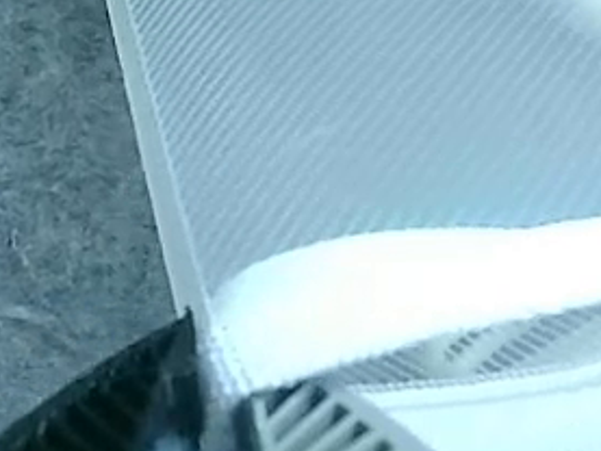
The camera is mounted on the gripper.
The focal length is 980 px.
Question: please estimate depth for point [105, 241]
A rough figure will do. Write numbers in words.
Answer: two hundred fifty-six millimetres

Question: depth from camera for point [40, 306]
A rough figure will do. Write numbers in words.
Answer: two hundred fifty-four millimetres

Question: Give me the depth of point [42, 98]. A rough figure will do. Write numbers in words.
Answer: two hundred fifty-five millimetres

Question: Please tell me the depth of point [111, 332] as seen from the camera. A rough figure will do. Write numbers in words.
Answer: two hundred fifty-five millimetres

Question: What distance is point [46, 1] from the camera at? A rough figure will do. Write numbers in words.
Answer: two hundred fifty-six millimetres

